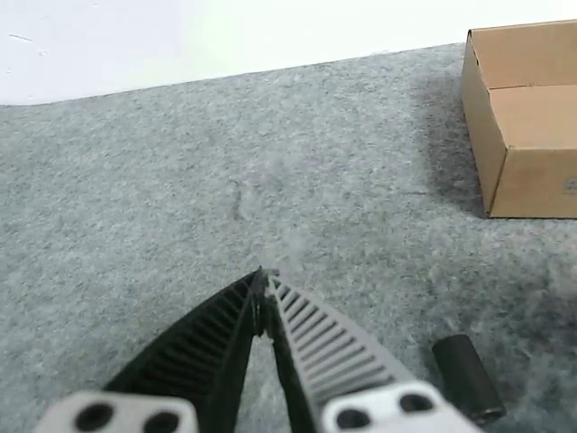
Where along the depth axis is the point at (462, 221), counting from the camera? About 24.7 cm.
Which of these is closer to the viewer: the point at (165, 321) or the point at (261, 41)? The point at (165, 321).
For this photo, is the point at (135, 397) or the point at (29, 77) closer to the camera? The point at (135, 397).
Is the distance from the camera to the point at (566, 236) smaller than the distance from the camera to the point at (166, 198)? (Y/N) Y.
The point at (135, 397) to the point at (29, 77), how far? About 50.2 cm.
